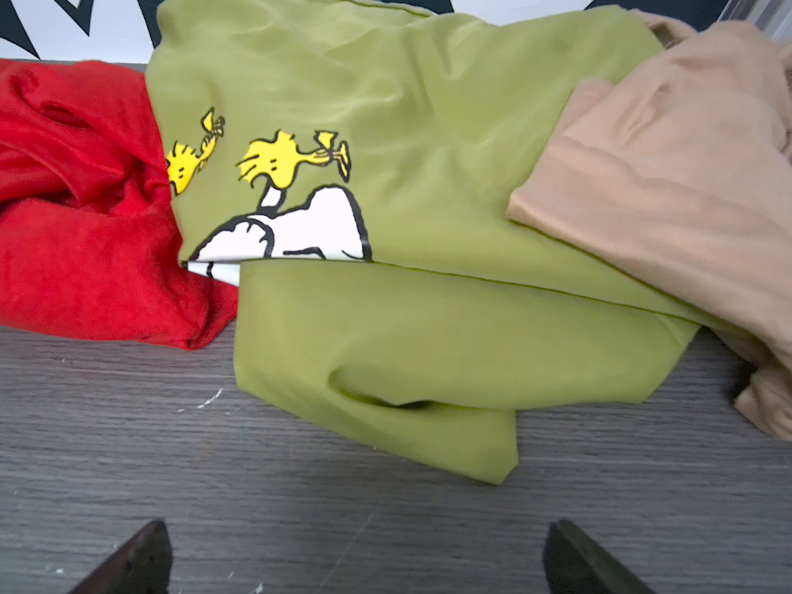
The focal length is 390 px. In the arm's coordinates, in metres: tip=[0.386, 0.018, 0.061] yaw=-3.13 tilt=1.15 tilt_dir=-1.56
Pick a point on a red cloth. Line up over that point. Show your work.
Red cloth: at (16, 224)
Where the gripper would land: (362, 573)
Offset right in the image ≈ -0.143 m
Offset up in the image ≈ 0.113 m
Image right, in the arm's axes = (cos(yaw), sin(yaw)) = (cos(-3.13), sin(-3.13)) = (-1.000, -0.012)
Image up, in the arm's axes = (-sin(yaw), cos(yaw)) = (0.012, -1.000)
Move = offset right × image right + offset up × image up = -0.143 × (-1.000, -0.012) + 0.113 × (0.012, -1.000) = (0.144, -0.111) m
Target = tip + move = (0.386, 0.018) + (0.144, -0.111) = (0.530, -0.093) m
Length of the move = √(0.144² + (-0.111)²) = 0.182 m
Lined up already (within 0.02 m)? 0.182 ≥ 0.02, so no
